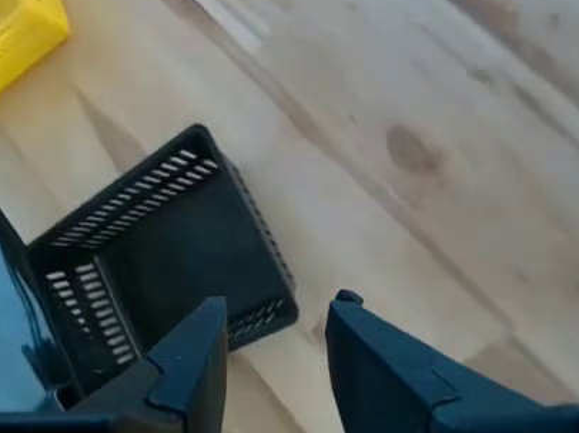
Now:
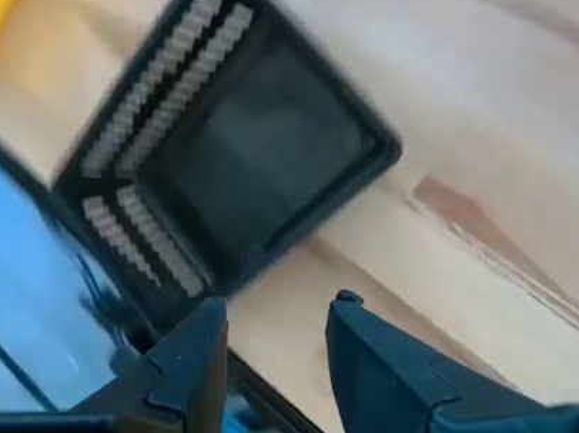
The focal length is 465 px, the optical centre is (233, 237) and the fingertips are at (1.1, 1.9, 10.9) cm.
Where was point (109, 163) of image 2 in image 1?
[77, 239]
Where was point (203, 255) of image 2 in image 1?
[138, 334]
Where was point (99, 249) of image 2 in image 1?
[47, 304]
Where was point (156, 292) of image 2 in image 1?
[88, 349]
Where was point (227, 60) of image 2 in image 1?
[186, 191]
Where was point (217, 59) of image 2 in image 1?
[180, 188]
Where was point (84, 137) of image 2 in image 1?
[63, 221]
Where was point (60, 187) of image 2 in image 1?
[31, 250]
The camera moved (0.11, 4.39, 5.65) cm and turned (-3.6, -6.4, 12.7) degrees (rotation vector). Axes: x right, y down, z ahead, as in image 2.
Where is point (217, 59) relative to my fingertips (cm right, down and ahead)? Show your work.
Match in image 1: (180, 188)
Lens distortion: small
Without the rotation = (180, 188) rotated by (3.6, 6.4, -12.7) degrees = (219, 166)
Disparity in y = 166 - 59 = 107 px
Pixels from centre = 166 - 237 = -71 px
Depth = (focal length * move down - pixels from centre * move ahead) / disparity = (465 * 4.39 - (-71) * 5.65) / 107 = (2041.35 - (-401.15)) / 107 = 2442.5 / 107 = 22.8 cm
Right of the camera = (x - centre x) * depth / focal length = (217 - 233) * 22.8 / 465 = -0.8 cm
Down from the camera = (y - centre y) * depth / focal length = (59 - 237) * 22.8 / 465 = -8.7 cm
From the fingertips = (right, down, depth) - fingertips = (-0.8, -8.7, 22.8) - (1.1, 1.9, 10.9) = (-1.9, -10.6, 11.9) cm
Between the fingers? no
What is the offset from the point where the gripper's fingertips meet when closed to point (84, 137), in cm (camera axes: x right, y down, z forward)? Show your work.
Match in image 1: (63, 221)
Lens distortion: small
Without the rotation = (63, 221) rotated by (3.6, 6.4, -12.7) degrees = (117, 224)
Disparity in y = 224 - 137 = 87 px
Pixels from centre = 224 - 237 = -13 px
Depth = (focal length * move down - pixels from centre * move ahead) / disparity = (465 * 4.39 - (-13) * 5.65) / 87 = (2041.35 - (-73.45)) / 87 = 2114.8 / 87 = 24.3 cm
Right of the camera = (x - centre x) * depth / focal length = (84 - 233) * 24.3 / 465 = -7.8 cm
Down from the camera = (y - centre y) * depth / focal length = (137 - 237) * 24.3 / 465 = -5.2 cm
From the fingertips = (right, down, depth) - fingertips = (-7.8, -5.2, 24.3) - (1.1, 1.9, 10.9) = (-8.9, -7.1, 13.4) cm
Between the fingers? no
